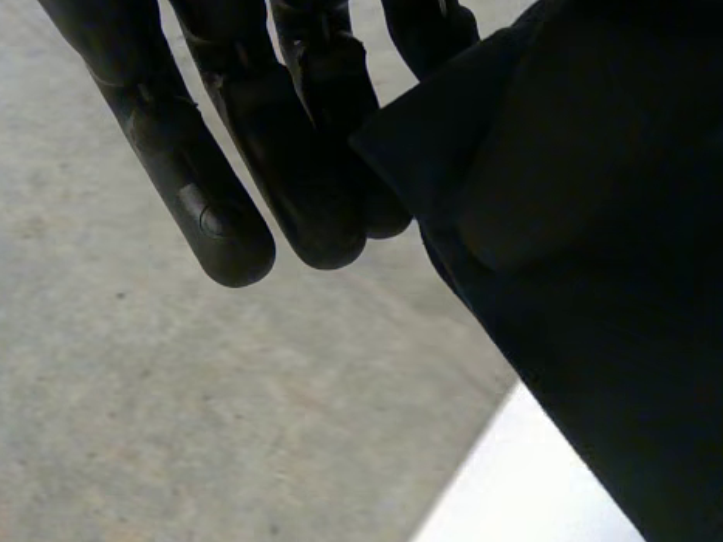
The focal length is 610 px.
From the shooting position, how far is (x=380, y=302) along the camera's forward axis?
1.785ft

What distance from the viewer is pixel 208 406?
505 millimetres

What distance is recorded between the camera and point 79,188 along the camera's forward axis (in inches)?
20.24

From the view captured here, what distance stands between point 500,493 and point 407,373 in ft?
0.459

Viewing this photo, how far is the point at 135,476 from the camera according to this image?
0.488 metres

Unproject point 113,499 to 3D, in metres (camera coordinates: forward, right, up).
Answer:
(0.483, -0.193, -0.178)

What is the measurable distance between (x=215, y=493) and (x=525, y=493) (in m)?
0.248

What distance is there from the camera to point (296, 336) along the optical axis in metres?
0.526

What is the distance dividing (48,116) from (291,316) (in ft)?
0.856

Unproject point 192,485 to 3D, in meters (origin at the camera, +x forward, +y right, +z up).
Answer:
(0.494, -0.135, -0.172)

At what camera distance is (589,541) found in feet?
1.014

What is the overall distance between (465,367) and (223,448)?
21.9 cm

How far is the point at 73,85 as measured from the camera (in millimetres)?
526

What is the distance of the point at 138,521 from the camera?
0.483 m

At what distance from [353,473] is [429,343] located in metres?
0.130

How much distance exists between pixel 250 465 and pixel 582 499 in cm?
27.5

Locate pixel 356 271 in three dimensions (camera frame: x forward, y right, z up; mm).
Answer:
(544, -4, -1)

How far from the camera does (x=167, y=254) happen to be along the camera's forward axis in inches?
20.40
